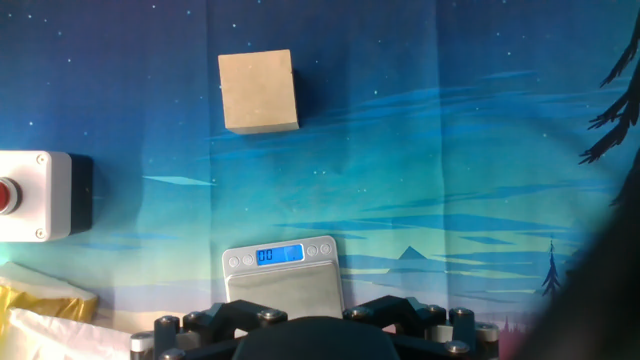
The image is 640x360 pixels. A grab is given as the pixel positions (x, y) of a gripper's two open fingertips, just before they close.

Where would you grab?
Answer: [[216, 100], [307, 91]]

